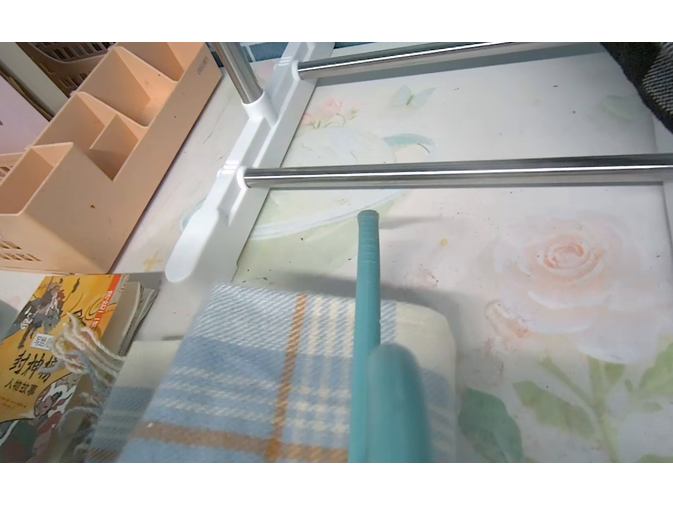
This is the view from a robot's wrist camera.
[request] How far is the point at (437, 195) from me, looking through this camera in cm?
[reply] around 32.4cm
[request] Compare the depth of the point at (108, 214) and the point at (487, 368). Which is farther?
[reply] the point at (108, 214)
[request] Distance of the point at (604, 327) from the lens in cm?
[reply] around 21.9cm
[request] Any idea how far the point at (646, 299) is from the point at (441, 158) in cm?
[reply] around 19.4cm
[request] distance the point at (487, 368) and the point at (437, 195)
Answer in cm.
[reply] around 15.3cm
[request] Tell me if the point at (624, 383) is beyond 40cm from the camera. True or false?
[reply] false
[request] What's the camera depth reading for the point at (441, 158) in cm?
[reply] around 34.8cm
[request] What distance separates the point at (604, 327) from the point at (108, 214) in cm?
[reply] around 44.6cm
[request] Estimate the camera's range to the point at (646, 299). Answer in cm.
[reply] around 22.1cm
